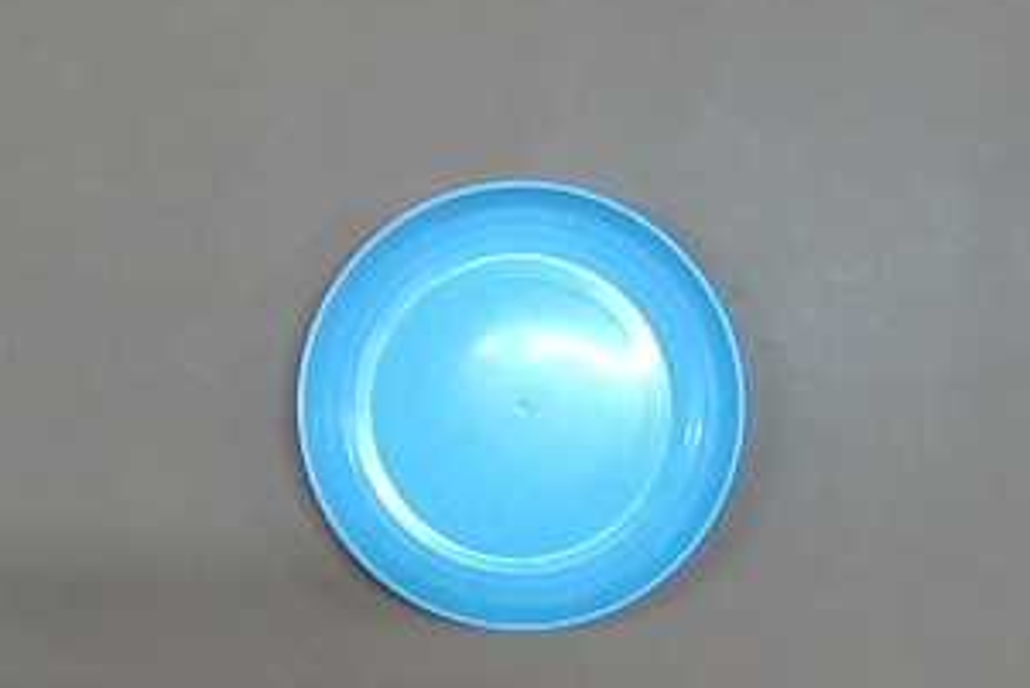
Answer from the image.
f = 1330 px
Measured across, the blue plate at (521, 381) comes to 19.8 cm.
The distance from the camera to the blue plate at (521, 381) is 60.5 cm.
